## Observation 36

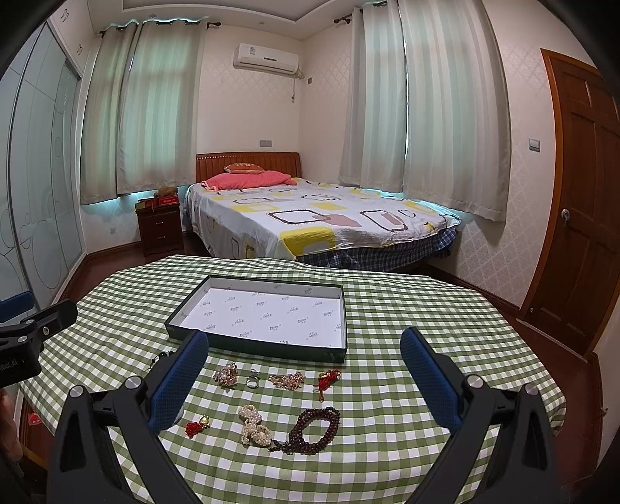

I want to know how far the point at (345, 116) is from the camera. 214.7cm
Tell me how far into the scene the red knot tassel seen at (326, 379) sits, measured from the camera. 31.9cm
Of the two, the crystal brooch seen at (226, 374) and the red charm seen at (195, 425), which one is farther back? the crystal brooch
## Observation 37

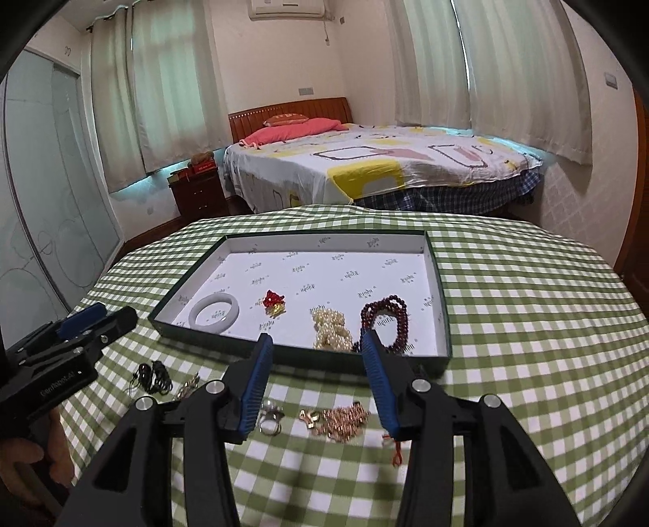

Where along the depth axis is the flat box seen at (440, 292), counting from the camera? 22.3cm
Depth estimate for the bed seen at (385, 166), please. 57.7cm
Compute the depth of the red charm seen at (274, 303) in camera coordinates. 28.6cm
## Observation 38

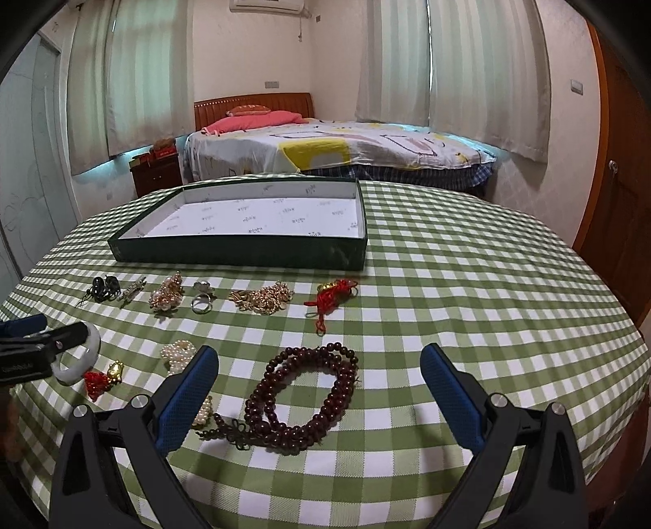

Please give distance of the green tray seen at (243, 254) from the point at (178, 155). 215.8cm
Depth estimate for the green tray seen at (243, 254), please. 23.4cm
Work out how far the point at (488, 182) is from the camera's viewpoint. 128.4cm
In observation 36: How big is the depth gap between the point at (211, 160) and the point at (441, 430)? 211.1cm
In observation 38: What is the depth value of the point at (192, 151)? 165.5cm
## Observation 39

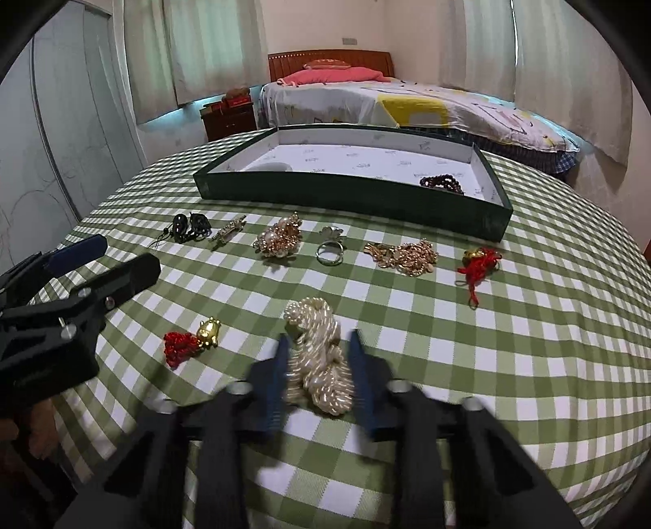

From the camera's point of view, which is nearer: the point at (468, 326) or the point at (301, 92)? the point at (468, 326)
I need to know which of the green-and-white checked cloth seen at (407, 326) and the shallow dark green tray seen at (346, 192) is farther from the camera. the shallow dark green tray
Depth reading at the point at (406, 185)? 17.4cm
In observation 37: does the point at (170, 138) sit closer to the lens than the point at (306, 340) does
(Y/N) N
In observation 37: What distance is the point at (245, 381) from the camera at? 8.3cm
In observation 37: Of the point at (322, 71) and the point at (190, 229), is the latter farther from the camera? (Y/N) N
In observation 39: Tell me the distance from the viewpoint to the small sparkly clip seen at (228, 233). 21.3cm
